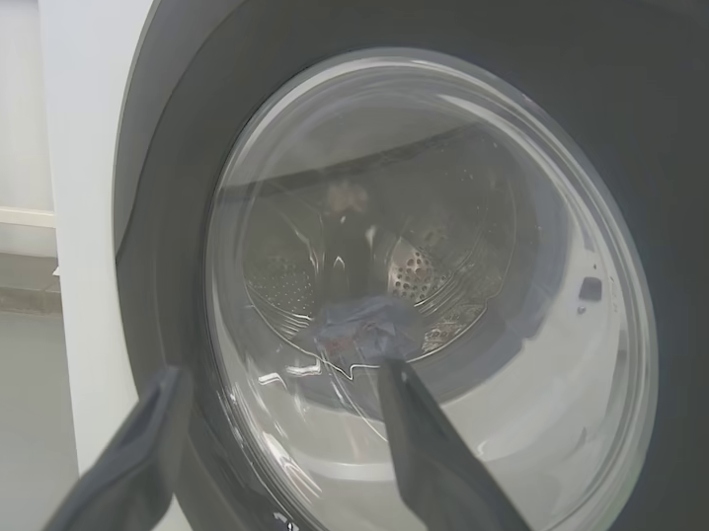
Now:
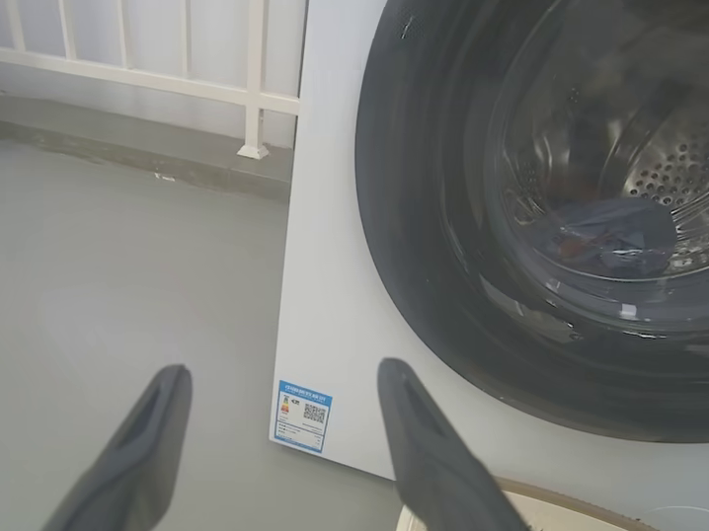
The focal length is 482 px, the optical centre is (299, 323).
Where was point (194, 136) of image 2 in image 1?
[4, 261]
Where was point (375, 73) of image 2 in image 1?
[118, 224]
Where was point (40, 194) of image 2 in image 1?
out of view
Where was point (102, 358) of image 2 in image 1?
out of view
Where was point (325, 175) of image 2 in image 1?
[96, 310]
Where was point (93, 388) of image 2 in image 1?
out of view
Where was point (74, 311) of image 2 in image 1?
out of view
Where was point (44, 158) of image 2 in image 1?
out of view
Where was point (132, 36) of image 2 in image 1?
out of view
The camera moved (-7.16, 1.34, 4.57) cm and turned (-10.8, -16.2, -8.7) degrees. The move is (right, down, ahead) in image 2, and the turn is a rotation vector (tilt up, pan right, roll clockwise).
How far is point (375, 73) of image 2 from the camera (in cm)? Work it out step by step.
In image 1: (118, 224)
Lens distortion: small
Corrected for the turn = (118, 224) rotated by (10.8, 16.2, 8.7) degrees = (279, 117)
Parallax in x = 279 - 375 = -96 px
Pixels from centre = 279 - 299 = -20 px
Depth = (focal length × move right - pixels from centre × move ahead) / parallax = (482 × (-7.16) - (-20) × 4.57) / (-96) = (-3451.12 - (-91.4)) / (-96) = -3359.72 / (-96) = 35.0 cm
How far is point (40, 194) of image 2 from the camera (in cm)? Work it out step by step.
In image 1: out of view, so can't triangulate
Depth ≈ 122.8 cm
